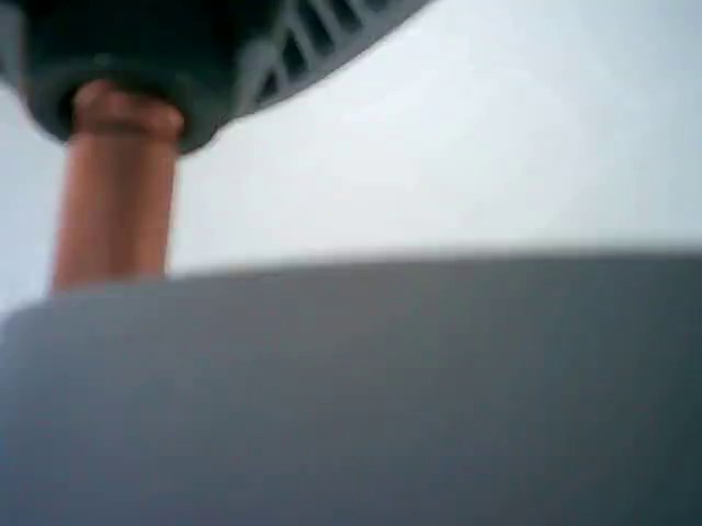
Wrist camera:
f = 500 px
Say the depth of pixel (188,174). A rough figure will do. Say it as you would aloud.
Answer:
seventeen inches
